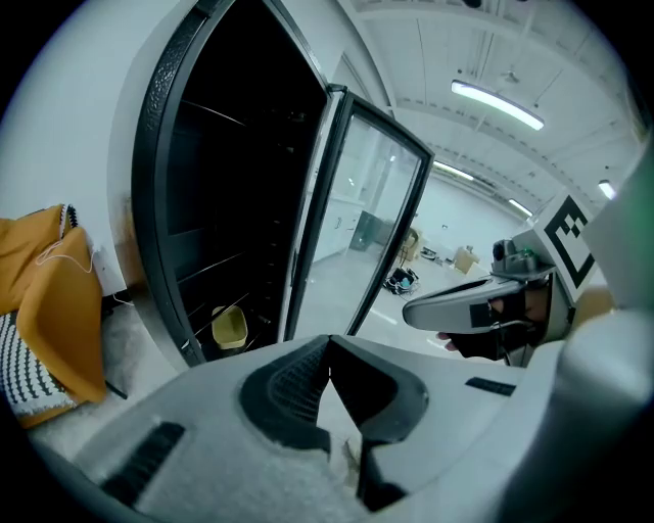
[request] what is distance of the spot at pixel (x=307, y=266) to the camera
Give it in inches.
[reply] approximately 18.4 inches
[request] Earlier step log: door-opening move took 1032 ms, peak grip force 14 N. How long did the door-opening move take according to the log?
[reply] The door-opening move took 1032 ms.
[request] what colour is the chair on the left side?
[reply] Orange-mustard
[request] So which is further, the spot at pixel (x=340, y=251) or the spot at pixel (x=452, y=177)?
[reply] the spot at pixel (x=452, y=177)
[request] Need to know how much deeper the spot at pixel (x=422, y=344) is than the spot at pixel (x=289, y=319). Give it in inches.
[reply] approximately 18.0 inches
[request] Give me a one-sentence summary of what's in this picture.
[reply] A wide-angle view from a gripper shows an open dark cabinet with a glass door, an upholstered seat to the left, and a bright white room with ceiling lights behind.
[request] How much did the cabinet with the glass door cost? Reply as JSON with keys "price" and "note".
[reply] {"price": null, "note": "can't tell the cabinet's price from a photo"}
